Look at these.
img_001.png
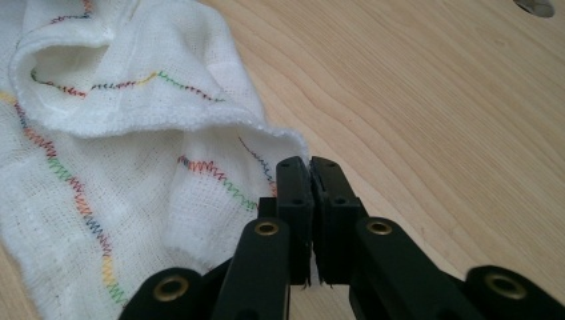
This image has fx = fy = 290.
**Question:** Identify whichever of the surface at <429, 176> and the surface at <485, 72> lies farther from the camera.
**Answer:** the surface at <485, 72>

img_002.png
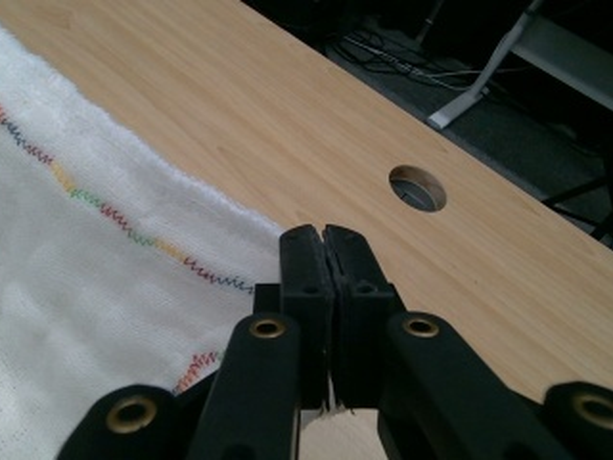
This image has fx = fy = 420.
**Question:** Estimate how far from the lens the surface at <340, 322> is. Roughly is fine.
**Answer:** 8cm

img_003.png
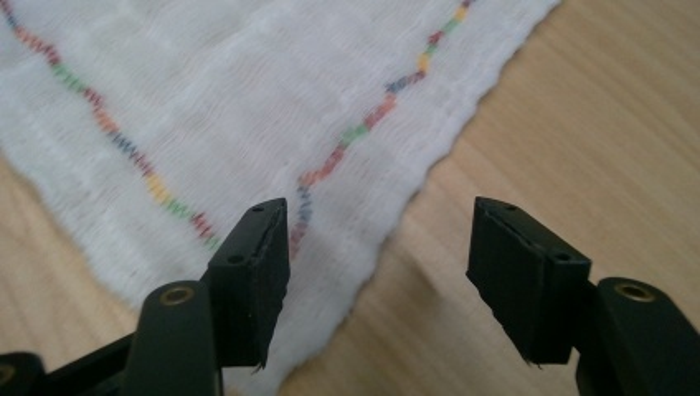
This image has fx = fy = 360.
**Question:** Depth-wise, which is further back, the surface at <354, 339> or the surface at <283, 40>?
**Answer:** the surface at <283, 40>

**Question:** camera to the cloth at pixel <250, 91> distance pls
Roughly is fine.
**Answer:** 14cm

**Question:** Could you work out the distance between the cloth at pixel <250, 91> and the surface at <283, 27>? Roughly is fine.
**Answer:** 4cm

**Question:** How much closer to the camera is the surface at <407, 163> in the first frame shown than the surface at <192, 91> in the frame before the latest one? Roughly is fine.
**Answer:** 15cm

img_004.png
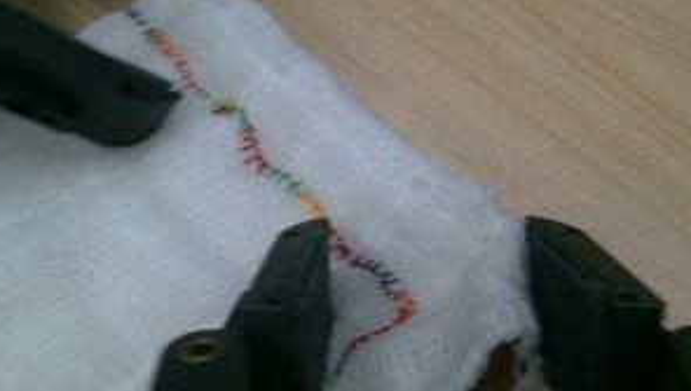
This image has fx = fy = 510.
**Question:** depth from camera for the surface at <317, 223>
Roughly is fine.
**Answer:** 9cm

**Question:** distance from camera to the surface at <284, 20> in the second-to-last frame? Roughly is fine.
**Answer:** 16cm

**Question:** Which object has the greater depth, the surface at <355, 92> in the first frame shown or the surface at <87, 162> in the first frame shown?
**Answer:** the surface at <355, 92> in the first frame shown

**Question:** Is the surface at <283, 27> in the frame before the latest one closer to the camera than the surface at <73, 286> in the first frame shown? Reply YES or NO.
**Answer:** NO

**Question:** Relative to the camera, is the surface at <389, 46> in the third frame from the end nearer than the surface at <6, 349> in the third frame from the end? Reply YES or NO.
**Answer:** NO

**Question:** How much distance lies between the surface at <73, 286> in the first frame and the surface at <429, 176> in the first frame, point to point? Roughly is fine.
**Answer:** 18cm

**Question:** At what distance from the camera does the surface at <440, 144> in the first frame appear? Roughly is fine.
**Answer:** 19cm

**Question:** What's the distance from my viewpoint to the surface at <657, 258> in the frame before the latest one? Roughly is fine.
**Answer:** 14cm

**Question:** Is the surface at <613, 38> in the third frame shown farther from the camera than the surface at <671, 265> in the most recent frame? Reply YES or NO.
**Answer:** YES

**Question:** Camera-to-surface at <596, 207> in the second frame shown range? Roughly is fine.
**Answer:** 163cm

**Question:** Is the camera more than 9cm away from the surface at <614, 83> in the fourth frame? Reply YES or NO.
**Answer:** YES

